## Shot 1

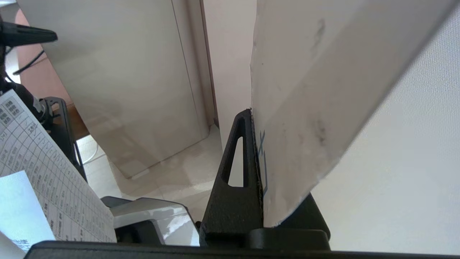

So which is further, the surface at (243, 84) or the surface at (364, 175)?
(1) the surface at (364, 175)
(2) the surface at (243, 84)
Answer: 2
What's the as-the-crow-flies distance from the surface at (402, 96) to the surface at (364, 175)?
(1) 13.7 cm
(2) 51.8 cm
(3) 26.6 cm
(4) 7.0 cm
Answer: 1
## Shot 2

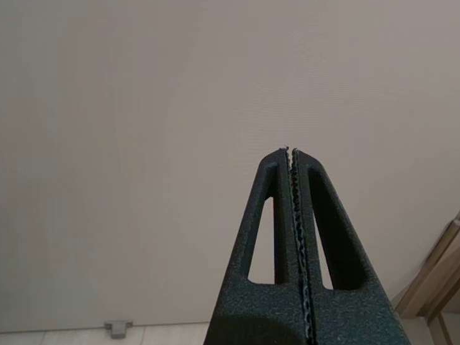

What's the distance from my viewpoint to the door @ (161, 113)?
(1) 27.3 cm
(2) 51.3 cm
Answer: 2
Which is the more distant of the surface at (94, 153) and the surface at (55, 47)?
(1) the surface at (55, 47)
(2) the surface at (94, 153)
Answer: 2
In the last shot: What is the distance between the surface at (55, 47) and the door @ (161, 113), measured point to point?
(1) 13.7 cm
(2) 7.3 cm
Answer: 1
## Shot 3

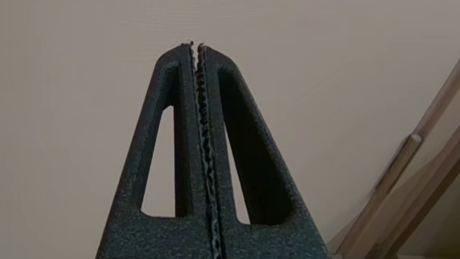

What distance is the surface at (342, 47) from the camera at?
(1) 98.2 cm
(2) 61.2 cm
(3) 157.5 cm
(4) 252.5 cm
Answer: 2
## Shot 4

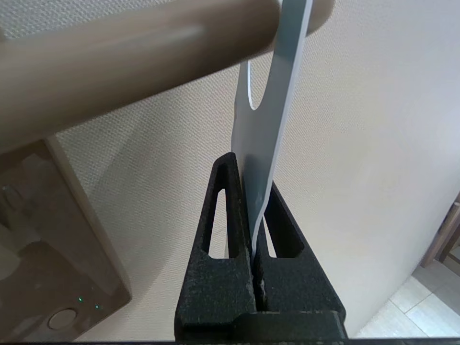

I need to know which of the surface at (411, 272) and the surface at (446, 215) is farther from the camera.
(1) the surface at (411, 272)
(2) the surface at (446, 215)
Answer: 1
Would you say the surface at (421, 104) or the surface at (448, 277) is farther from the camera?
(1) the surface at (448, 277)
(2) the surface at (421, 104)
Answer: 1
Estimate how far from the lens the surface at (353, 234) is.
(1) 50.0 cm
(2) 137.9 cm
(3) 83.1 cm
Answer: 1
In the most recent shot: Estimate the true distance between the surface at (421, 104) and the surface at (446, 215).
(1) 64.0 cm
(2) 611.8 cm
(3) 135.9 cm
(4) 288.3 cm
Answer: 1
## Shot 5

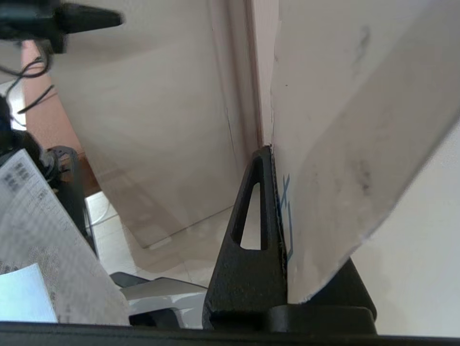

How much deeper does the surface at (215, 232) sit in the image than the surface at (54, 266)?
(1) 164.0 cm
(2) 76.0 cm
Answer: 2
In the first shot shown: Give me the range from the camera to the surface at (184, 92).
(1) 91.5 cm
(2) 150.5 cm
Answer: 1
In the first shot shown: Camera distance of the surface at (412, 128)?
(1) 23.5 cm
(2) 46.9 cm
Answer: 1
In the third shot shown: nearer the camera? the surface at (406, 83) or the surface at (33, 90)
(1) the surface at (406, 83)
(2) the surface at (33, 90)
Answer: 2
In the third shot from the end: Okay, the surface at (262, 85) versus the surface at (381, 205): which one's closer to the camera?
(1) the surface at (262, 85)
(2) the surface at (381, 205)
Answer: 1
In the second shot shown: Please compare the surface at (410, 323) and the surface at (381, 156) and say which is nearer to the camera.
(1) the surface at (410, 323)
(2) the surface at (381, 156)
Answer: 2
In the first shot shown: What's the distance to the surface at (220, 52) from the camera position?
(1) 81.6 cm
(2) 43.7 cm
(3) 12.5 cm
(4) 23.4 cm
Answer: 2
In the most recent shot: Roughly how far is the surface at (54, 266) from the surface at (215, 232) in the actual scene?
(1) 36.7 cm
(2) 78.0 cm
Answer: 2
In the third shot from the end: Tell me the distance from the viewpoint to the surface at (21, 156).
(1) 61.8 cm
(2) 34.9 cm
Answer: 1
